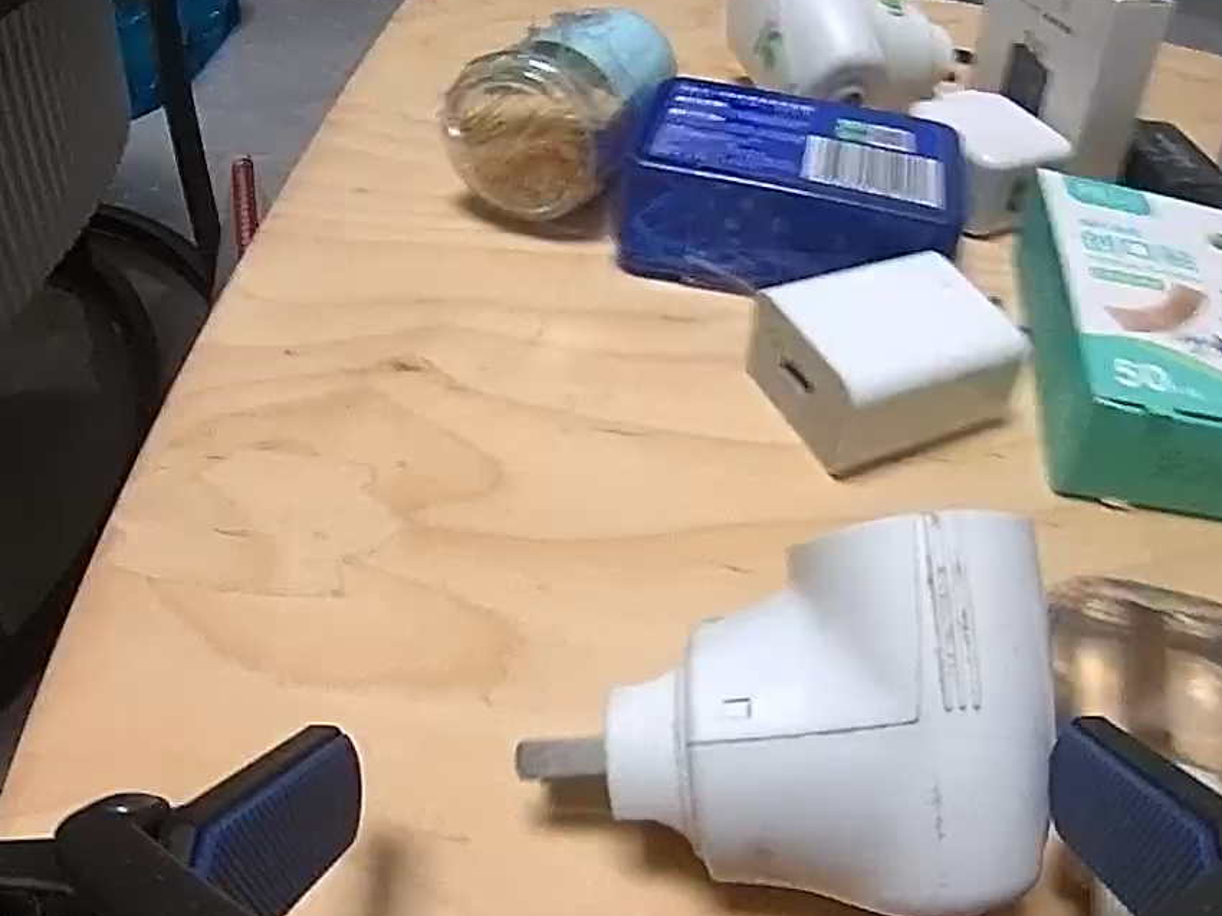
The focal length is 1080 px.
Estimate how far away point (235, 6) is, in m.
1.153
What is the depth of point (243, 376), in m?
0.229
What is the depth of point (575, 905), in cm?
15.7
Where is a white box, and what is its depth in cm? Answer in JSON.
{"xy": [876, 361], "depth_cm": 21.3}
